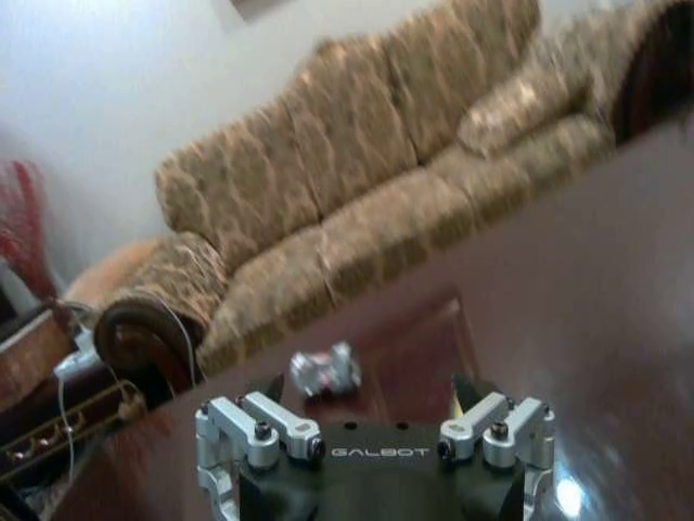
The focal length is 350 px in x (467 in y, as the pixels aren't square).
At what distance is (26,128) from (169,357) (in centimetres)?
149.9

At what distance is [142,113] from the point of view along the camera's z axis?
6.479 ft

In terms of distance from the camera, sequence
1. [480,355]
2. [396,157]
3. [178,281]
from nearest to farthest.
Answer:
[480,355], [178,281], [396,157]

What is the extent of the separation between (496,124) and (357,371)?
1.127 m

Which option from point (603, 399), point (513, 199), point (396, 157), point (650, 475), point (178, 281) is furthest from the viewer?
point (396, 157)

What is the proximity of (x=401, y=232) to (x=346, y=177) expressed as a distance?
61.5 cm

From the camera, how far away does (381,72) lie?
1767mm

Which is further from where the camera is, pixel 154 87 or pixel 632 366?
pixel 154 87

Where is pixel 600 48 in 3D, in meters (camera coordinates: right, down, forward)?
(0.926, -0.603, 1.283)

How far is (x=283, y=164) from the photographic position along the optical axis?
5.893 feet

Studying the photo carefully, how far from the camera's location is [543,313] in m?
0.567

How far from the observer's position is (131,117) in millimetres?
1976

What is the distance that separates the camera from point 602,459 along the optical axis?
367 millimetres

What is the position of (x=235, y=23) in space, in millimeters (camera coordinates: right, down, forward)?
(-620, -997, 1914)

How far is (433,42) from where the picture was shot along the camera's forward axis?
5.642 ft

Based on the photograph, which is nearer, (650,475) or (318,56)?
(650,475)

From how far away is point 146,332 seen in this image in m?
1.316

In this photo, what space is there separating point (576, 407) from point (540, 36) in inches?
67.00

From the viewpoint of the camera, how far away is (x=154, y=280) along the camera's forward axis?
1.399 m

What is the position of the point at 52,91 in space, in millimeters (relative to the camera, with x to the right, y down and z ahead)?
(-1617, -715, 1906)

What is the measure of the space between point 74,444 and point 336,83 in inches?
67.38

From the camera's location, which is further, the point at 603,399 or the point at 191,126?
the point at 191,126

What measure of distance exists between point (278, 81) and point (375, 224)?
1.045 meters
